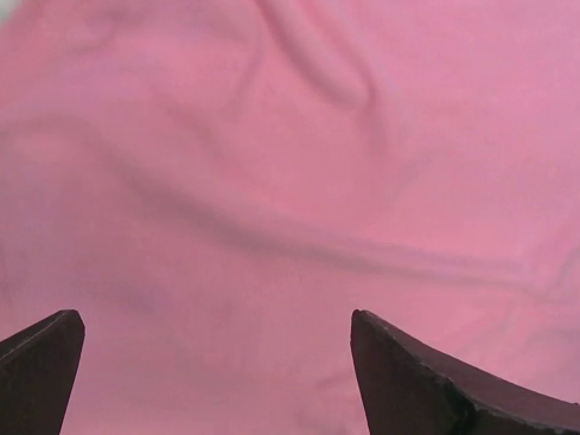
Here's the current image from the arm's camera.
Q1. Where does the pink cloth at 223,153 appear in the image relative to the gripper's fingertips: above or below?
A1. Above

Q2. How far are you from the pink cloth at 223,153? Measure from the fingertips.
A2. Around 0.117 m

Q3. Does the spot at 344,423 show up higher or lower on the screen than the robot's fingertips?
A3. Lower

